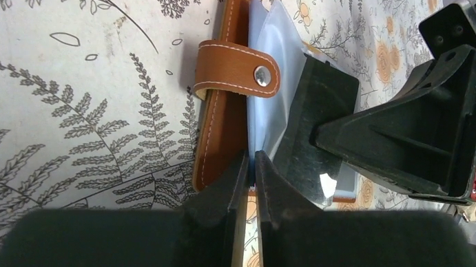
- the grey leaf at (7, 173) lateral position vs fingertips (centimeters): left: 7
